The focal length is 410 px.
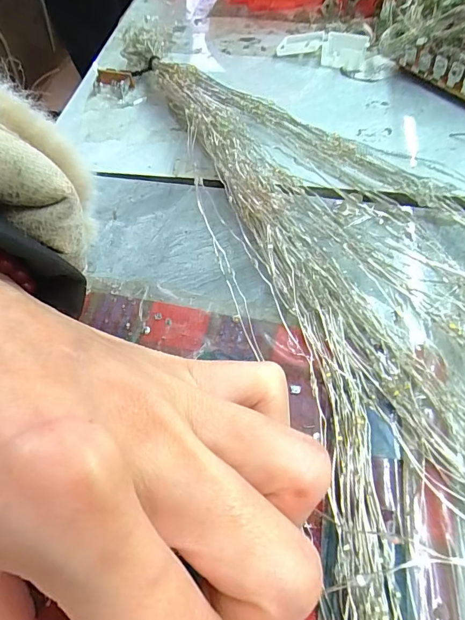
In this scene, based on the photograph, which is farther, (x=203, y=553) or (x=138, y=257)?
(x=138, y=257)

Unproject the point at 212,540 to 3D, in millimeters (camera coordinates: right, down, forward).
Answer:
(-4, 43, 78)

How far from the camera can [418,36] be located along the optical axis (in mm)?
241

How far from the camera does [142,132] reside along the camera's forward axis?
0.23 m

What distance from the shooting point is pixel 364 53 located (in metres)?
0.26

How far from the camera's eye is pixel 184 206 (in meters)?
0.20

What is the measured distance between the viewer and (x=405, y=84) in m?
0.25

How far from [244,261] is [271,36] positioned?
0.19 meters

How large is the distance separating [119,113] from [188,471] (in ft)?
0.74

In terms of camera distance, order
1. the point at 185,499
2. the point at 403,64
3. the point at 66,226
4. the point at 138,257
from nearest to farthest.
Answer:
the point at 185,499, the point at 66,226, the point at 138,257, the point at 403,64

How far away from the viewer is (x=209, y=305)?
0.548ft

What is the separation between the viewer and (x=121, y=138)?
22.8cm

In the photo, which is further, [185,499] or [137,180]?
[137,180]

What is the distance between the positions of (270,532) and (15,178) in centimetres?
11.4

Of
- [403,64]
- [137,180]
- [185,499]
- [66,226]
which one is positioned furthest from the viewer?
[403,64]

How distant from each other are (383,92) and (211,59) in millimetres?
116

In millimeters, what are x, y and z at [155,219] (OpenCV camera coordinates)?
(-36, -42, 195)

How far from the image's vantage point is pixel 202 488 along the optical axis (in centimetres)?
7.9

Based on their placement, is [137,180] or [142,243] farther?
[137,180]

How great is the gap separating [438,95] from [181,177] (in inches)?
6.15

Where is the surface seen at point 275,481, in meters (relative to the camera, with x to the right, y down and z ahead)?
(0.009, 0.037, 0.089)

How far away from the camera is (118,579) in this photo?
2.52 inches
